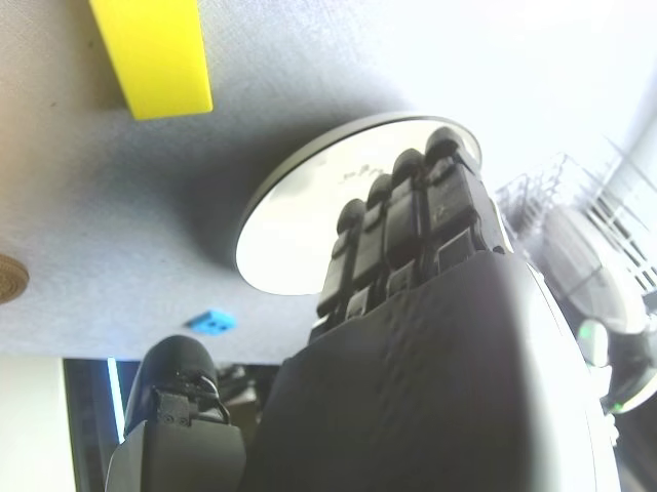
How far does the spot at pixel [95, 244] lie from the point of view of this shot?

About 19.1 cm from the camera.

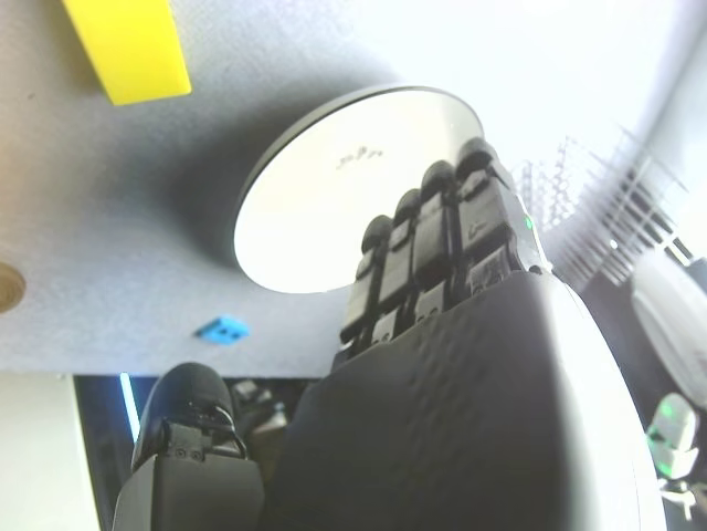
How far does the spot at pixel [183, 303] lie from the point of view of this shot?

About 28.7 cm from the camera.

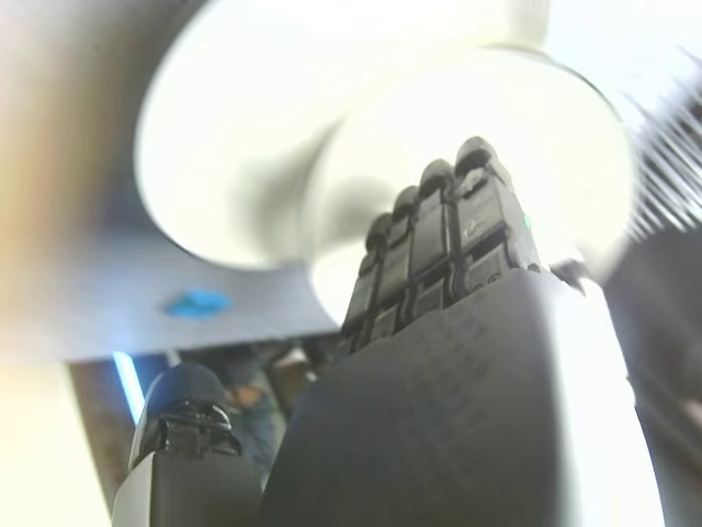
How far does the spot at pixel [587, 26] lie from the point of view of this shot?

About 22.2 cm from the camera.

